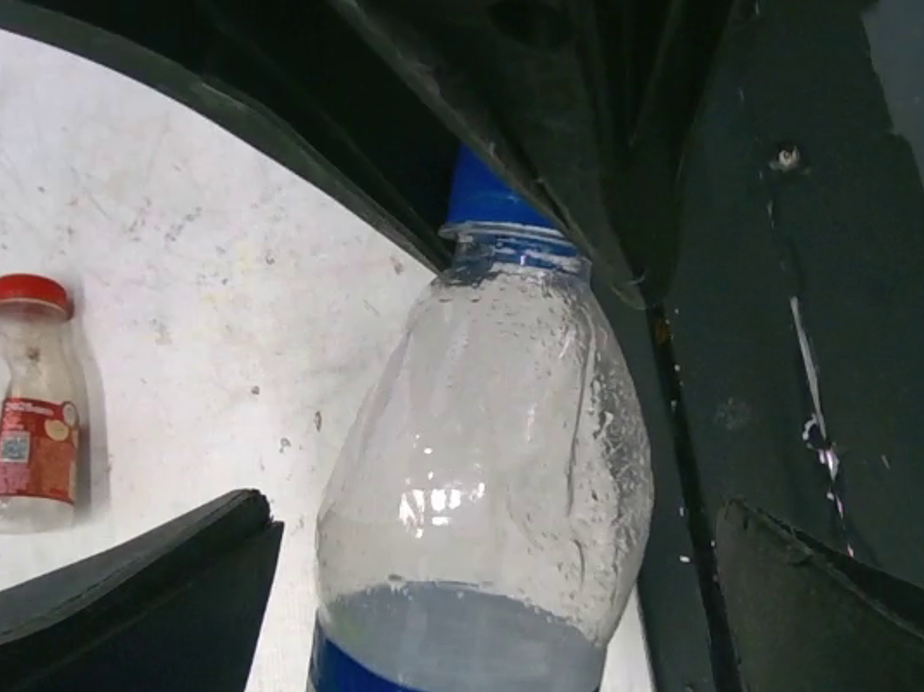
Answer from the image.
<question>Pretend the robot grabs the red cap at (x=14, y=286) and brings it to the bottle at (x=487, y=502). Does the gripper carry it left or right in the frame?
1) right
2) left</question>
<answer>1</answer>
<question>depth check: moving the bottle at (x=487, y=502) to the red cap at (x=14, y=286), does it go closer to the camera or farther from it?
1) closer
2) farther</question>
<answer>2</answer>
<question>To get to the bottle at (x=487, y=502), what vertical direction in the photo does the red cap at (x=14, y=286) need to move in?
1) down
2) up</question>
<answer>1</answer>
